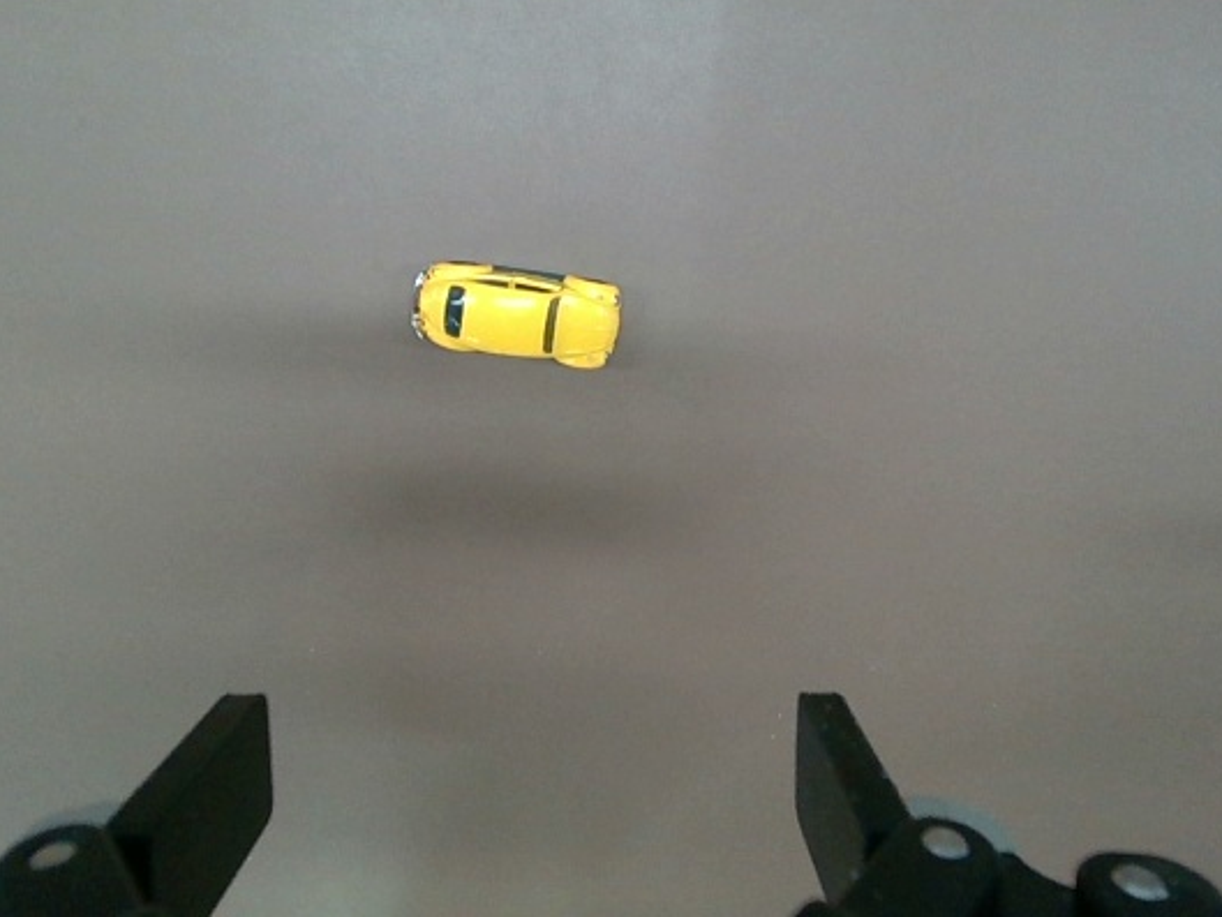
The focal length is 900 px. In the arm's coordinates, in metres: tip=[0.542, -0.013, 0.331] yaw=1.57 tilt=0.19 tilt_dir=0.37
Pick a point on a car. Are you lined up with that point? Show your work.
Car: pixel (513, 315)
Spot straight below the gripper: (531, 338)
Offset right in the picture ≈ -0.008 m
Offset up in the picture ≈ 0.013 m
Picture right, in the arm's axes = (cos(yaw), sin(yaw)) = (cos(1.57), sin(1.57)) = (0.001, 1.000)
Picture up, in the arm's axes = (-sin(yaw), cos(yaw)) = (-1.000, 0.001)
Move = offset right · picture right + offset up · picture up = -0.008 · (0.001, 1.000) + 0.013 · (-1.000, 0.001) = (-0.013, -0.008) m
New position = tip + move = (0.542, -0.013) + (-0.013, -0.008) = (0.529, -0.021) m
Length of the move = √((-0.013)² + (-0.008)²) = 0.015 m
Lined up (within 0.02 m)? 0.015 < 0.02, so yes
